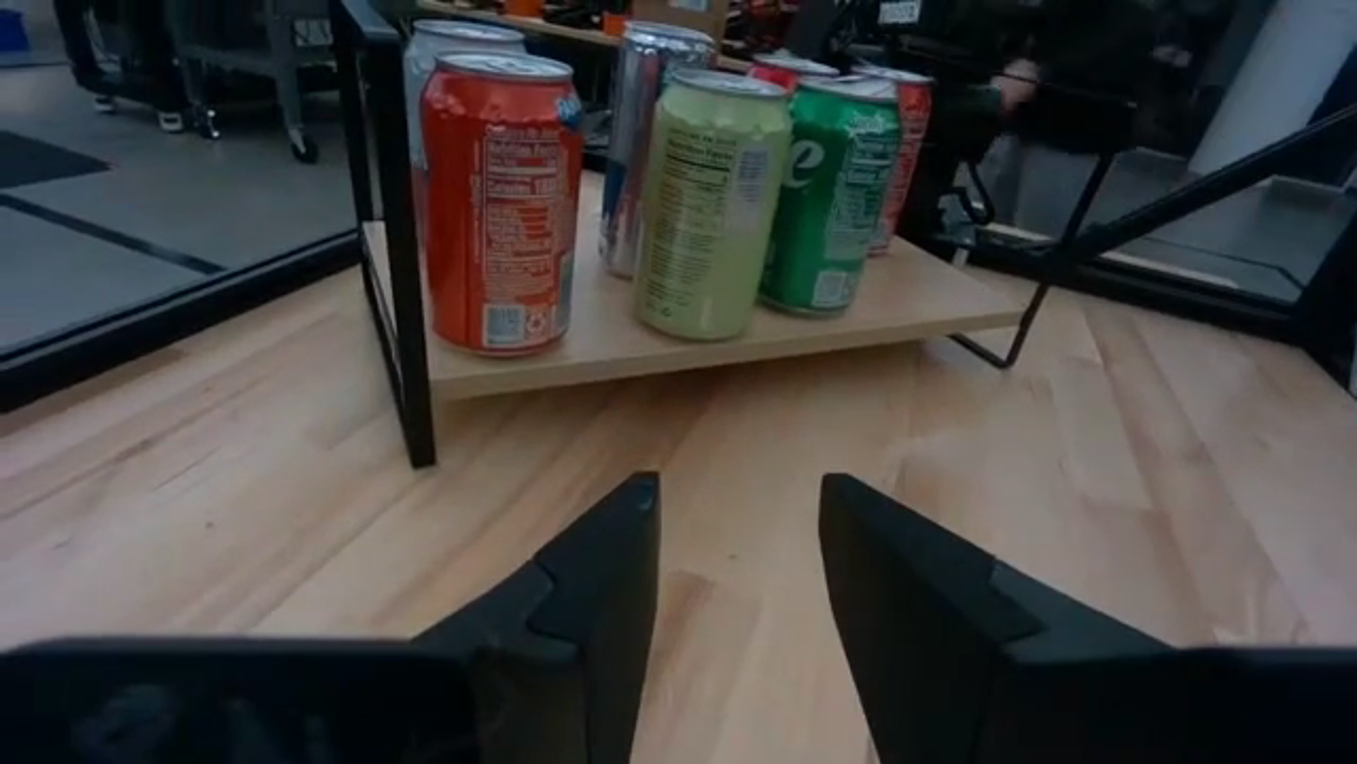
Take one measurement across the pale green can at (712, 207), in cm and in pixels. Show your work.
Physical size ≈ 6.2 cm
Edges: (644, 197), (774, 217)
Size in the image = √((774 − 644)² + (217 − 197)²) = 132 px
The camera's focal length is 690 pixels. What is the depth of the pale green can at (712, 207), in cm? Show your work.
Depth = focal length × physical size ÷ size in the image = 690 × 6.2 ÷ 132 = 32.4 cm
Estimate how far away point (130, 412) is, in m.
0.318
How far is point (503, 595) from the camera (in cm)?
6.7
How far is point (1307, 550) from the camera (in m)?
0.353
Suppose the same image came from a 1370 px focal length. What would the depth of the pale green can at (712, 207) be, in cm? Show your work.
Depth = focal length × physical size ÷ size in the image = 1370 × 6.2 ÷ 132 = 64.3 cm
